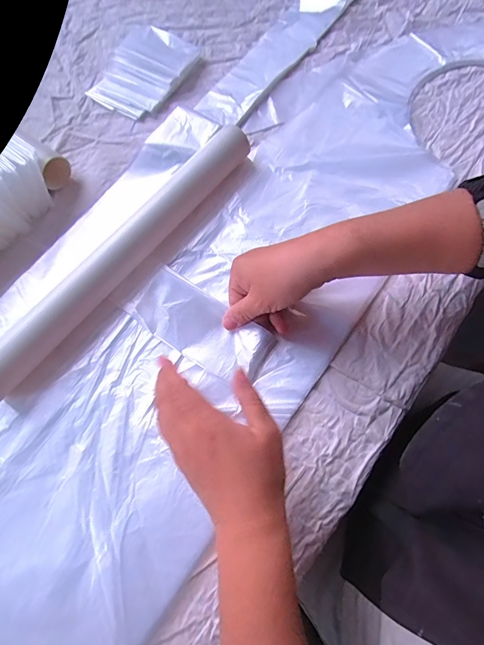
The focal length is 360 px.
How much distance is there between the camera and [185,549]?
28.8 cm

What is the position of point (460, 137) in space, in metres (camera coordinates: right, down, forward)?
(0.253, -0.216, 0.413)

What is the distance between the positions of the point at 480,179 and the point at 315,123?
21.3 centimetres

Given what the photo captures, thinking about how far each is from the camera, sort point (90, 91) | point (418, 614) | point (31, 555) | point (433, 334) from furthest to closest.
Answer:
point (90, 91)
point (433, 334)
point (31, 555)
point (418, 614)

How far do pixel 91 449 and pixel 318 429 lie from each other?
20.5 centimetres

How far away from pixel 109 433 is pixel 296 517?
0.589ft

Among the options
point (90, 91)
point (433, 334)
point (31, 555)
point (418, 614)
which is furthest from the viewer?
point (90, 91)

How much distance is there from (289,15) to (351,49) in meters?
0.104

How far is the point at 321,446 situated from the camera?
317 millimetres

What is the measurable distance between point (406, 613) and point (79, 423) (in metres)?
0.281

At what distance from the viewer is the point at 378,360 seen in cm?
33.7

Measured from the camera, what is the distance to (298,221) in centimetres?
38.4

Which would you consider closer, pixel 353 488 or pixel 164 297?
pixel 353 488

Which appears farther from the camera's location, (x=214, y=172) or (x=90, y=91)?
(x=90, y=91)

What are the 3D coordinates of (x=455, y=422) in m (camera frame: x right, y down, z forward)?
(0.098, 0.046, 0.163)

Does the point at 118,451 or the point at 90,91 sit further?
the point at 90,91

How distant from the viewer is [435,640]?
0.168 meters

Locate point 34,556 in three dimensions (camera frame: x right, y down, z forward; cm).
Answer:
(-17.1, 19.4, 29.4)

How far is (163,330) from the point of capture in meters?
0.346

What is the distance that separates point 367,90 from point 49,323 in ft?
1.472

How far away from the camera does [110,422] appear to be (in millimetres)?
326

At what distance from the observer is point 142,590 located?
0.927 feet

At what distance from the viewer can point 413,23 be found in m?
0.468
